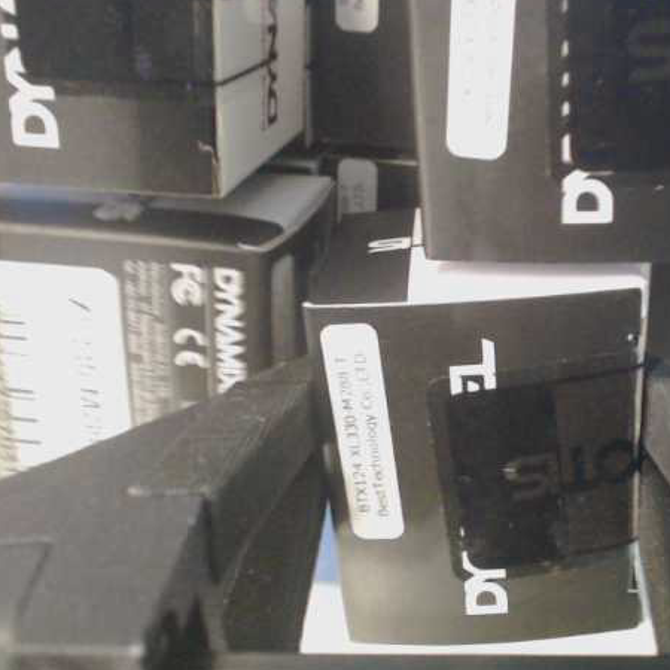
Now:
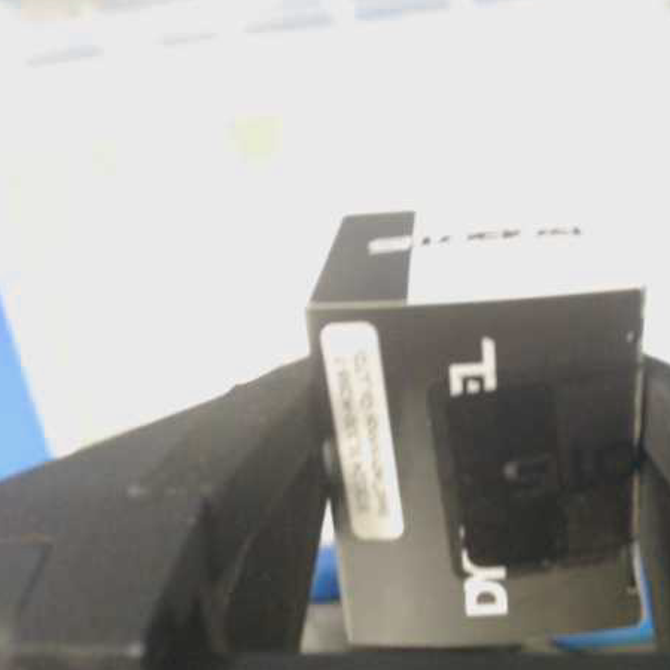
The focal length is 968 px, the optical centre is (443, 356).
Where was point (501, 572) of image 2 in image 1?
moved
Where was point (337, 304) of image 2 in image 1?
moved
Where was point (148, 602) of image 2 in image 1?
on the gripper
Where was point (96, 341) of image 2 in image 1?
out of view
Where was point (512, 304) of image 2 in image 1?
moved
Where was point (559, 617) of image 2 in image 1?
moved
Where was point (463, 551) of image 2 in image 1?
moved
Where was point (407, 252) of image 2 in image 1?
moved
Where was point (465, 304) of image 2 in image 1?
moved
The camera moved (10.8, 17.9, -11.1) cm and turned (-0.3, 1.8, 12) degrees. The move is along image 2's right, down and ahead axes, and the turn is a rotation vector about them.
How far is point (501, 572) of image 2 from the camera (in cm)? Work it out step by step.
Same point in image 1: it moved, so can't triangulate
Depth by eye ≈ 13.2 cm
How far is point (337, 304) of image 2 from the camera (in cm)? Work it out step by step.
Same point in image 1: it moved, so can't triangulate
Depth by eye ≈ 11.8 cm
